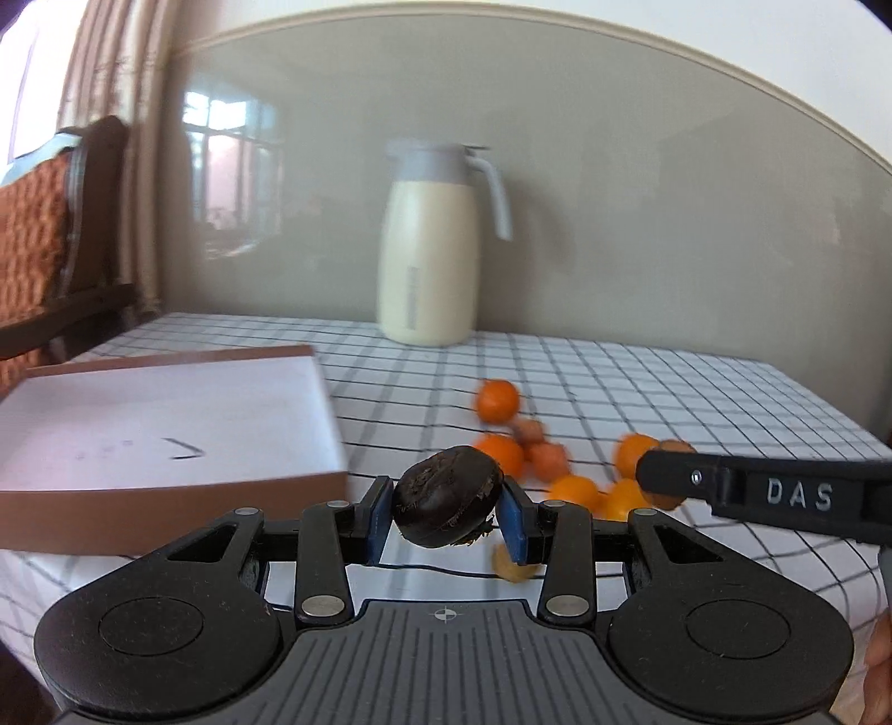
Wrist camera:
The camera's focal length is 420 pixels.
* **width of the orange-brown fruit at (497, 404) in scene:** 3.8 centimeters
* **the orange-brown fruit at (497, 404) depth (from camera):** 34.8 centimeters
* **line length the cream thermos jug at (428, 272) to the orange-brown fruit at (497, 404):** 23.4 centimeters
